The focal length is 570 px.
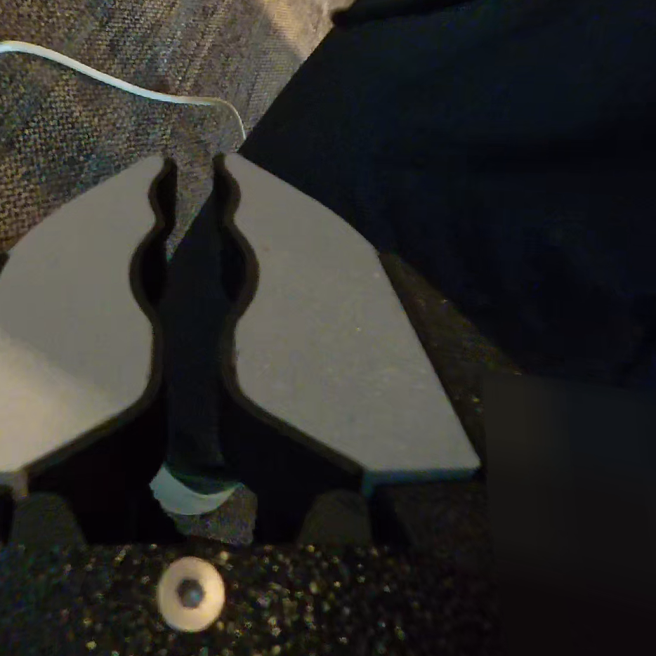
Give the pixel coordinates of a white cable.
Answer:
[90,69]

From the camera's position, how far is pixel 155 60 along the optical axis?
64.0 cm

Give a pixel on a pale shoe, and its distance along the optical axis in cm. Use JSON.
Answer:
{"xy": [190, 494], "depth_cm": 51.0}

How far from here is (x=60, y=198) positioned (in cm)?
49.2

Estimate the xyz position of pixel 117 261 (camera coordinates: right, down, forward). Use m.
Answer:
(-0.035, -0.011, 0.089)

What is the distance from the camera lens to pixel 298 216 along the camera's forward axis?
4.20 inches

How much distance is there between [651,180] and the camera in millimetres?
217

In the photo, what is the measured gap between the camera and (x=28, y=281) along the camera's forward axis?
8.2 centimetres

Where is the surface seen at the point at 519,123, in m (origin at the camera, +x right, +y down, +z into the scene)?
(0.073, -0.082, 0.232)

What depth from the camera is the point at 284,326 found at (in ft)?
0.28

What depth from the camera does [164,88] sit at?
64.8cm

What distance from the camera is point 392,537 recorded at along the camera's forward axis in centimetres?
6.9
